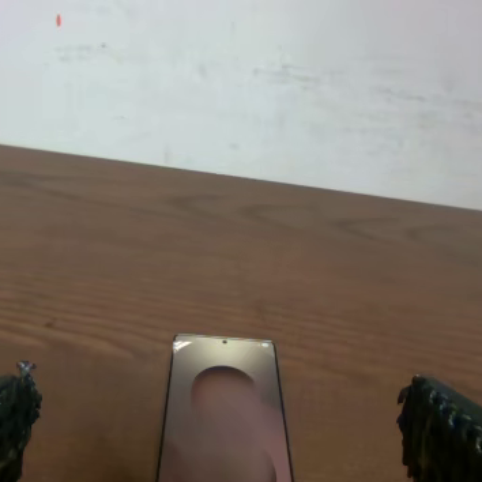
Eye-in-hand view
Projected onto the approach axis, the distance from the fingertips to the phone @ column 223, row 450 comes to 11.3 cm.
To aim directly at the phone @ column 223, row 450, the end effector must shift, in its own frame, down.
